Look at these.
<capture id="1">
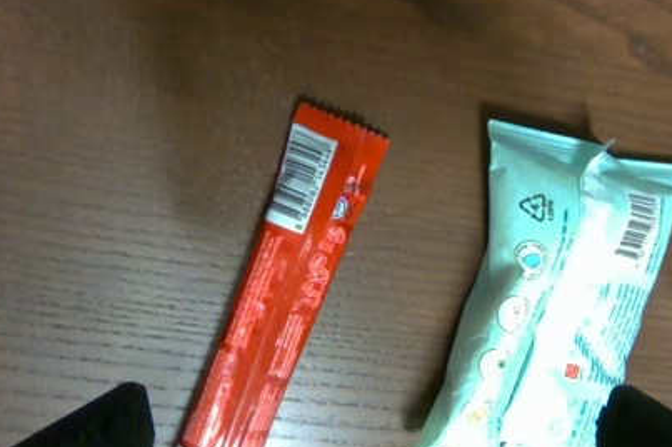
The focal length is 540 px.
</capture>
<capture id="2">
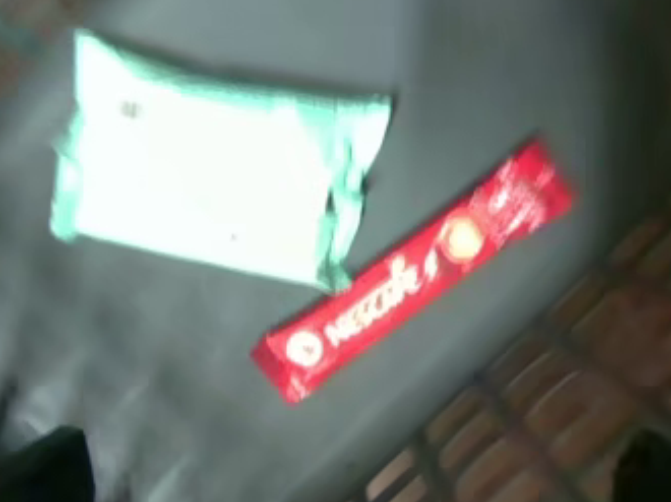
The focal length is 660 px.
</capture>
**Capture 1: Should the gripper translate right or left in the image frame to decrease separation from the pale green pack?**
right

